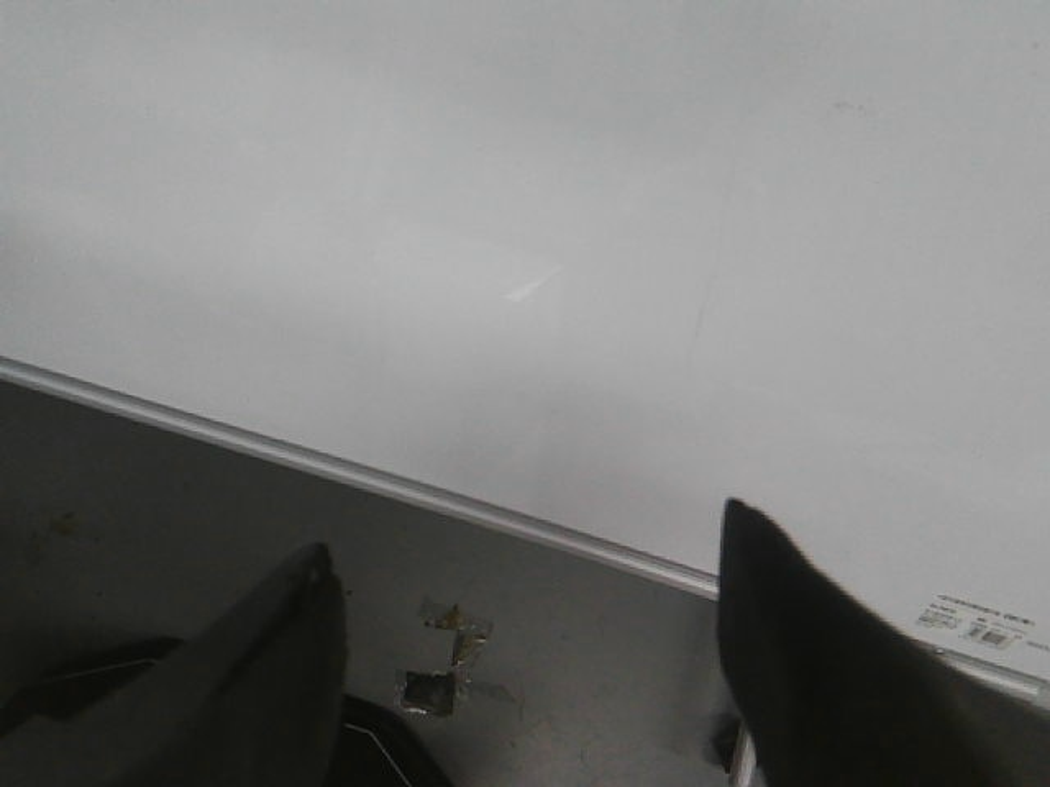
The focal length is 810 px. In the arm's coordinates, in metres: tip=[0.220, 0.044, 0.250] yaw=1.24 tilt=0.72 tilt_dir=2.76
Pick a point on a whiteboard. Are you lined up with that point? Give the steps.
Whiteboard: pixel (578, 271)
Where the gripper would land if lowered straight down: (509, 670)
Gap right in the image ≈ 0.026 m
Gap up in the image ≈ 0.140 m
Image right, in the arm's axes = (cos(yaw), sin(yaw)) = (cos(1.24), sin(1.24)) = (0.325, 0.946)
Image up, in the arm's axes = (-sin(yaw), cos(yaw)) = (-0.946, 0.325)
Move = gap right × image right + gap up × image up = 0.026 × (0.325, 0.946) + 0.140 × (-0.946, 0.325) = (-0.124, 0.070) m
Target = tip + move = (0.220, 0.044) + (-0.124, 0.070) = (0.096, 0.114) m
Distance to move = √((-0.124)² + 0.070²) = 0.142 m
Lined up (within 0.02 m)? 0.142 ≥ 0.02, so no
